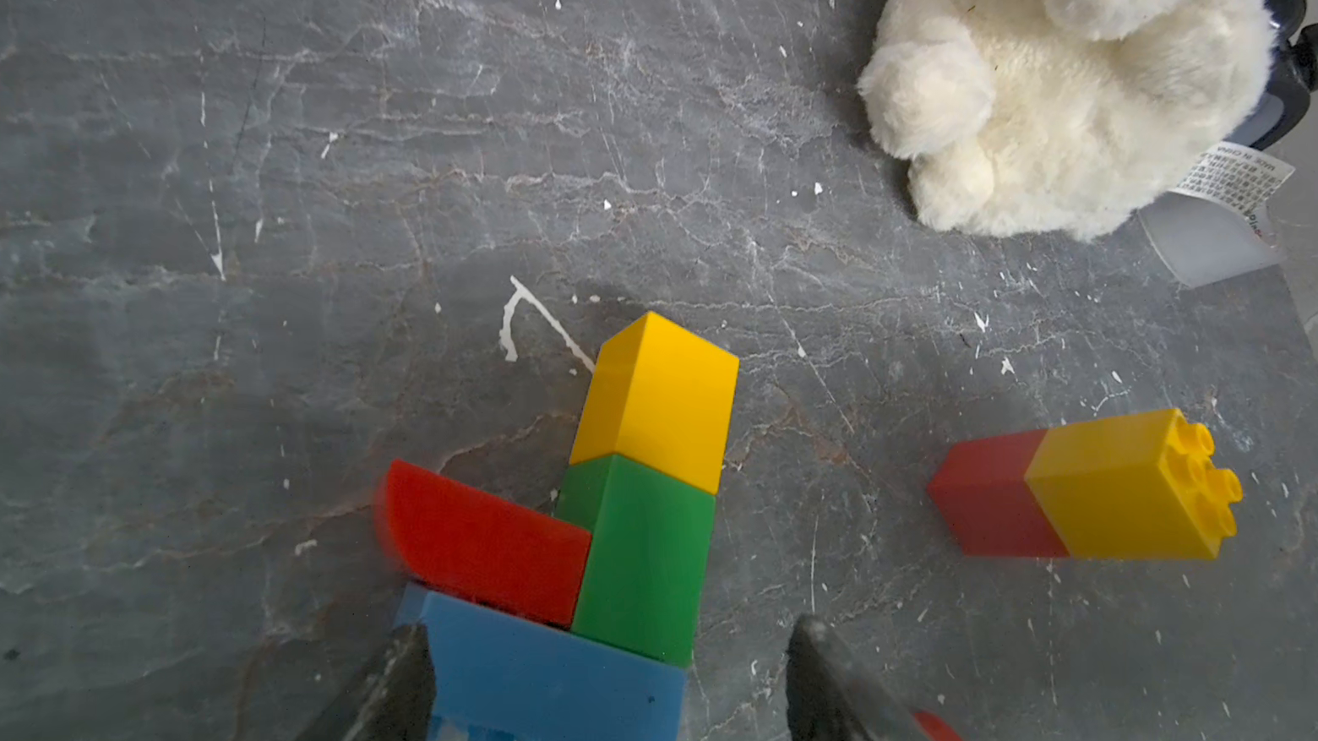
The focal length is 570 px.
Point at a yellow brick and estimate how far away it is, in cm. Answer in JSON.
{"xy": [658, 405], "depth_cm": 14.9}
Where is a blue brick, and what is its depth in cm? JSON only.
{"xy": [529, 683], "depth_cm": 11.7}
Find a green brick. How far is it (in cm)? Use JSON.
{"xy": [647, 514], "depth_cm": 13.9}
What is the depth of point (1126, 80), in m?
0.231
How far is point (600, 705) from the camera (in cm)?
12.2
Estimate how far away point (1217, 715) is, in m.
0.280
